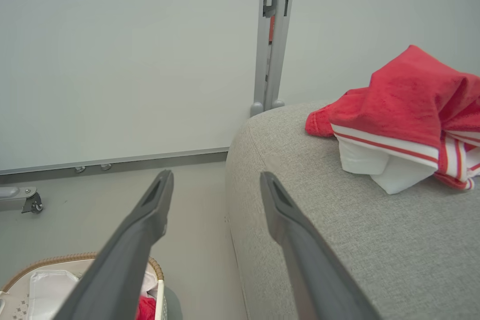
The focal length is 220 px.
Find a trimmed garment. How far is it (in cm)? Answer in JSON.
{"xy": [409, 97], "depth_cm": 17.8}
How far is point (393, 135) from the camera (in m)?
0.183
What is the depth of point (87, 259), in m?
0.408
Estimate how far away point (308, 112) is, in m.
0.371
